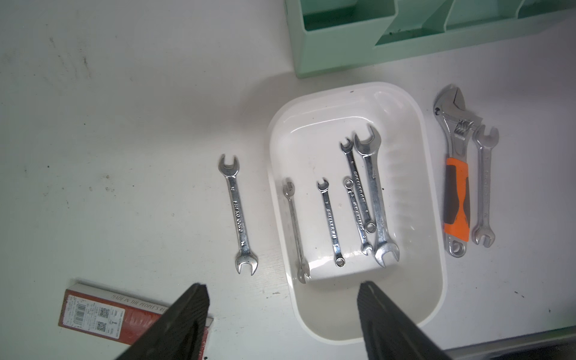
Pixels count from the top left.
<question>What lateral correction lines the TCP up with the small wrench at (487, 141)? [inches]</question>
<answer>10.5 inches right</answer>
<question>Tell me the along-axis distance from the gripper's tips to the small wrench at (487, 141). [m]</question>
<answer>about 0.195 metres</answer>
